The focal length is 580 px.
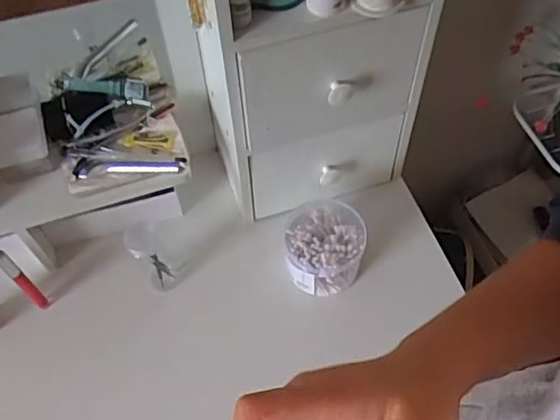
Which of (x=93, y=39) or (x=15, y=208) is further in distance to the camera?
(x=93, y=39)

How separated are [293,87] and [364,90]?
0.088 meters

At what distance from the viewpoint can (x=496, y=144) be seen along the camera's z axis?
1.130 m

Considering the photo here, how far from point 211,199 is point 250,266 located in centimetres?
11.6

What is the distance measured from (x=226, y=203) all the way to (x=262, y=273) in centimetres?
11.9

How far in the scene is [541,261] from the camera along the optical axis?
375 mm

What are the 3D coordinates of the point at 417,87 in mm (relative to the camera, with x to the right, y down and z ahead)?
(161, -144, 683)

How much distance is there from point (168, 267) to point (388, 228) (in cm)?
31.4

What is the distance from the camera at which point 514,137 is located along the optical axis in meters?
1.121

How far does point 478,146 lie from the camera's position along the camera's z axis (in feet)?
3.664

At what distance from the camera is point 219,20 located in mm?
517

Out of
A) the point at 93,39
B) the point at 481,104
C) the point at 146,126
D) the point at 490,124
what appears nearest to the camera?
the point at 146,126

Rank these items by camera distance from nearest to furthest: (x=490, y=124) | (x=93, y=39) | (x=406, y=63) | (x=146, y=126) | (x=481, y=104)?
(x=406, y=63) < (x=146, y=126) < (x=93, y=39) < (x=481, y=104) < (x=490, y=124)

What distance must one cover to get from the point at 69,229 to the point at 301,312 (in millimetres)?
323

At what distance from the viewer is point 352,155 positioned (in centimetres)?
74.5

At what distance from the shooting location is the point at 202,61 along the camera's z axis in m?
0.716

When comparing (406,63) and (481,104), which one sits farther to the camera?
(481,104)

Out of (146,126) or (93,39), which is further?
(93,39)

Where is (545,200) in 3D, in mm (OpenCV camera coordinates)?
(569, -21, 1232)

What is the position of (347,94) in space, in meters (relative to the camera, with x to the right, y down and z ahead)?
(0.071, -0.120, 0.612)

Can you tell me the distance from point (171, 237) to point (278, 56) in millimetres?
319

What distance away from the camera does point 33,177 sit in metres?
0.698

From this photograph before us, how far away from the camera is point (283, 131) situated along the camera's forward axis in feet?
2.151
